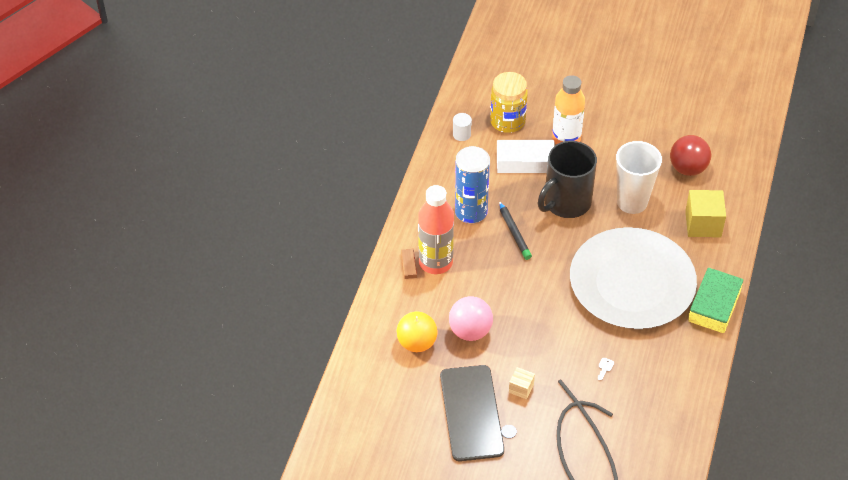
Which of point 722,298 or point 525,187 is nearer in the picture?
point 722,298

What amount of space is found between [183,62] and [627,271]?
192.5 cm

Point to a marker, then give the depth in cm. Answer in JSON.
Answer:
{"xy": [515, 232], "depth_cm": 250.6}

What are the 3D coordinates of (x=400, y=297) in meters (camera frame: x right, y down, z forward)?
(-0.036, 0.089, 2.443)

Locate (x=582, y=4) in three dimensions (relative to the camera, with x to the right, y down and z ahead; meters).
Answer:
(0.286, -0.426, 2.849)

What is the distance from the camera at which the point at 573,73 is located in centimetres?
274.2

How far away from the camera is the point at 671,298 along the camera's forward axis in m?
2.430

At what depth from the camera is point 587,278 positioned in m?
2.452

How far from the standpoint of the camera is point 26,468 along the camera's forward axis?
3327 millimetres

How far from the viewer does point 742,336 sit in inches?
138.96

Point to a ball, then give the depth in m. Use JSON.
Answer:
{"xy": [690, 155], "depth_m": 2.546}

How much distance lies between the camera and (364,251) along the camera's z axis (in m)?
3.683

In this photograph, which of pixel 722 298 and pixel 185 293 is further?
pixel 185 293

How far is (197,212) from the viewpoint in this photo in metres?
3.758

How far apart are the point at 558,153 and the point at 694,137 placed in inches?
9.04

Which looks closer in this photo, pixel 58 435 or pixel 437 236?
pixel 437 236

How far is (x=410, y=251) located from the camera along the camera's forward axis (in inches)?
97.81

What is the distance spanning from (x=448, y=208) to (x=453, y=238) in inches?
2.98

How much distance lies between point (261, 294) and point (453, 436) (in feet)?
4.596
